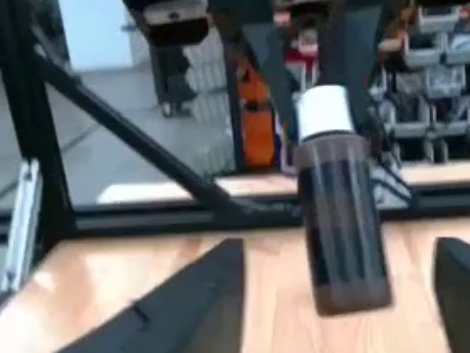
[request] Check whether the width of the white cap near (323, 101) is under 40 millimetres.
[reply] Yes
